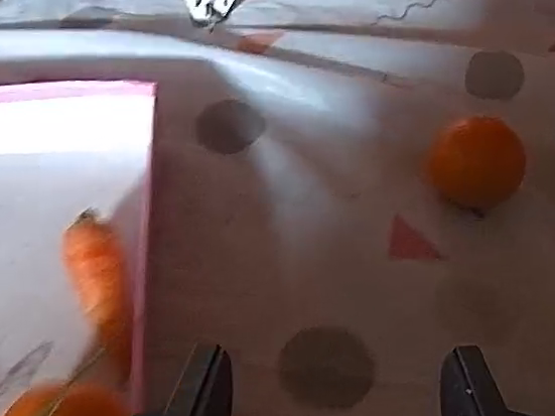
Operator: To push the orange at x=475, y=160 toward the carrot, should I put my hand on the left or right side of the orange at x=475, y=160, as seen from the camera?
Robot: Right
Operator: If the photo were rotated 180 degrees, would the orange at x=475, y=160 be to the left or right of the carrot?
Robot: Left
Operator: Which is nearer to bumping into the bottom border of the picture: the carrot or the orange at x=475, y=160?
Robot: The carrot
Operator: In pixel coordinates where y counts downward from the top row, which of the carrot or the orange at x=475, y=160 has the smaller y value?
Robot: The orange
